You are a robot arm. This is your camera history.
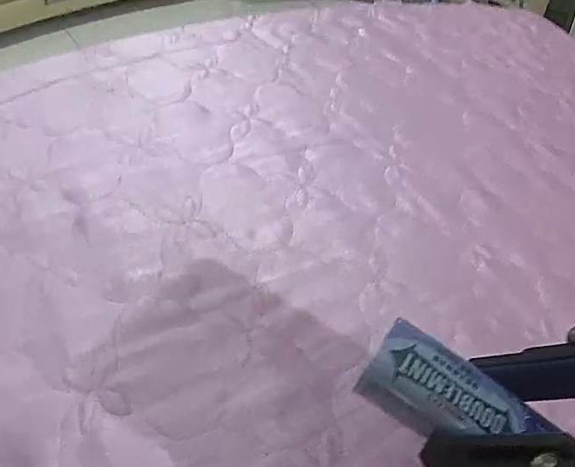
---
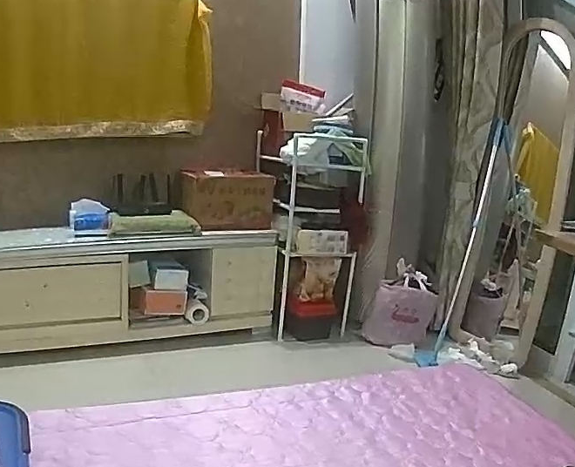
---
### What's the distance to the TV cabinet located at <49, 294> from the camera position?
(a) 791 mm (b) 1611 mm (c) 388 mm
(b)

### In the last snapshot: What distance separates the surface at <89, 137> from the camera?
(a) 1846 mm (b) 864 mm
(a)

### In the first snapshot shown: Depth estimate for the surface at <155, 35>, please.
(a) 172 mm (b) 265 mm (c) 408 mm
(c)

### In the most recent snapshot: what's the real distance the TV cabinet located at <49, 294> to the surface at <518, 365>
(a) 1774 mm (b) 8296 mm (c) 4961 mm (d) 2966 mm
(a)

